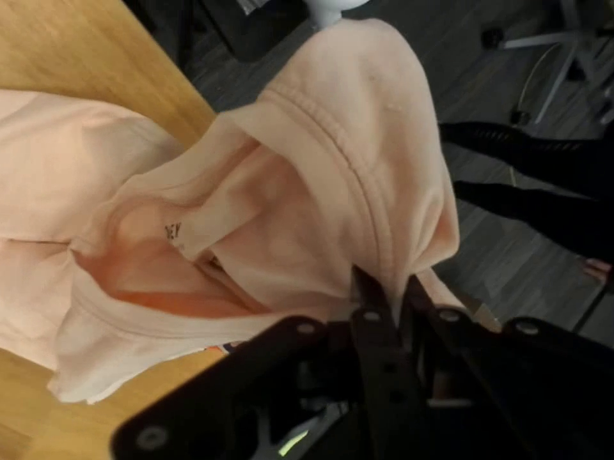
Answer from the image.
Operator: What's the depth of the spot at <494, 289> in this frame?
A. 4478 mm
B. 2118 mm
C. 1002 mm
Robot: B
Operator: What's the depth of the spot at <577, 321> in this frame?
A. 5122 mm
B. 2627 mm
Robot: B
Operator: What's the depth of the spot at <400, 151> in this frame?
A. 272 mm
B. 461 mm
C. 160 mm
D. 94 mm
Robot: C
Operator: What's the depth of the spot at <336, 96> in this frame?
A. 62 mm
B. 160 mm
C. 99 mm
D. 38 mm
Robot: B
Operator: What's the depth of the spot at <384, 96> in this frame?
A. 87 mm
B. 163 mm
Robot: B
